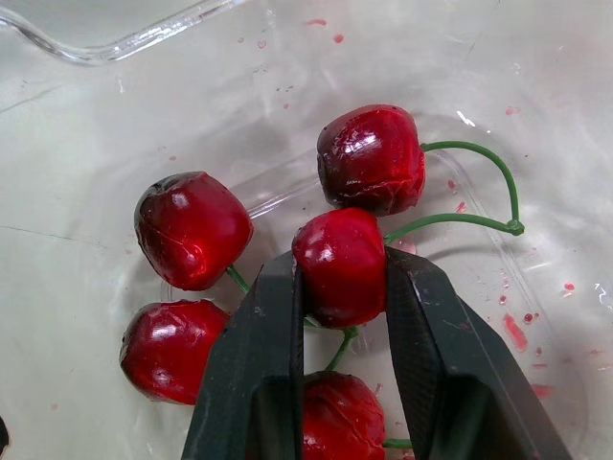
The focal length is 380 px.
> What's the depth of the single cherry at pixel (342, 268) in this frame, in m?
Its depth is about 0.09 meters.
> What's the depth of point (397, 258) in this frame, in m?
Its depth is about 0.09 meters.
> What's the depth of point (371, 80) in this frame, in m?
Its depth is about 0.13 meters.
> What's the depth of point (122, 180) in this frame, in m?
Its depth is about 0.13 meters.
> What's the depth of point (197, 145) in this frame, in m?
Its depth is about 0.13 meters.
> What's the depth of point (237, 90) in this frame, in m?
Its depth is about 0.14 meters.
